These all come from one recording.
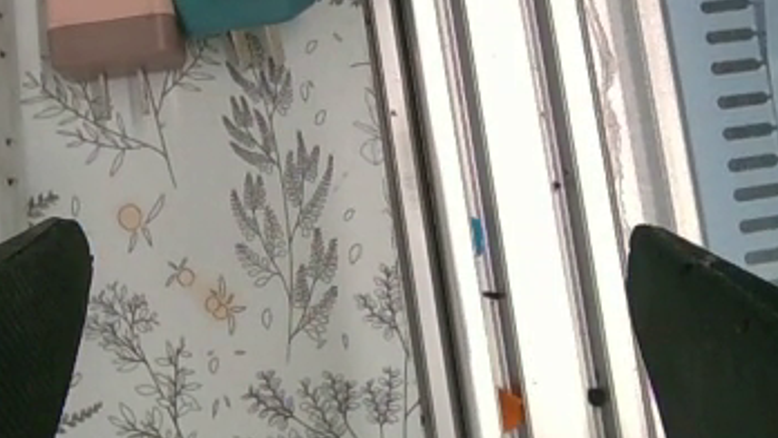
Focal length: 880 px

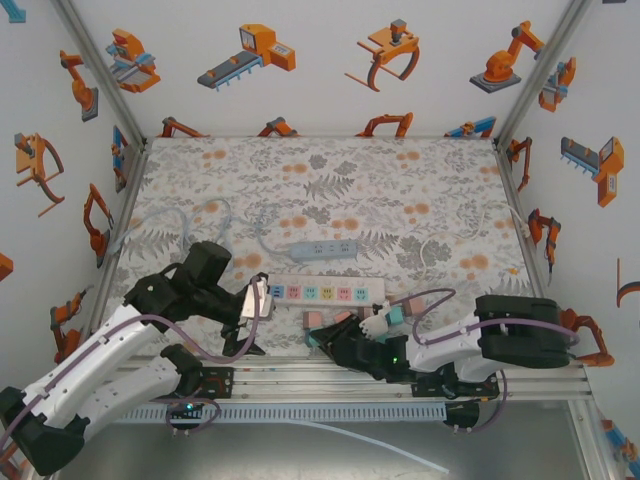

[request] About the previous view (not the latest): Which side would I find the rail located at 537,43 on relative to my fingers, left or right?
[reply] right
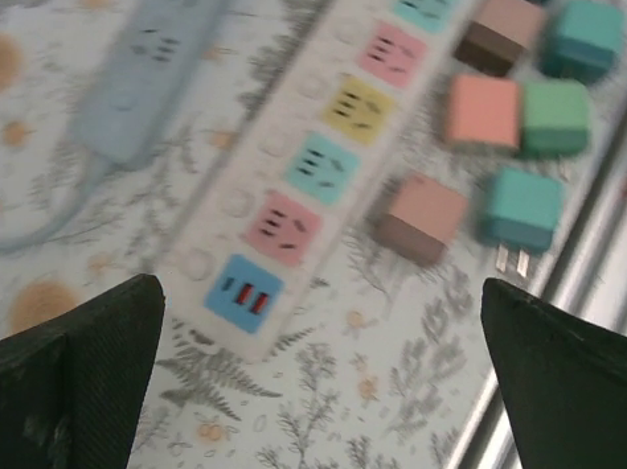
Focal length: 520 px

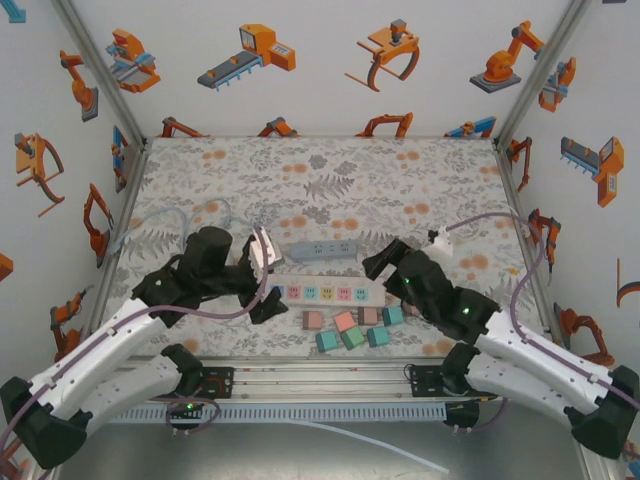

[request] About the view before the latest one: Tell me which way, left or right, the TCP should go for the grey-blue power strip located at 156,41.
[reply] left
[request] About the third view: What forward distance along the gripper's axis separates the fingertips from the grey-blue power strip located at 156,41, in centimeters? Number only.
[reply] 20.5
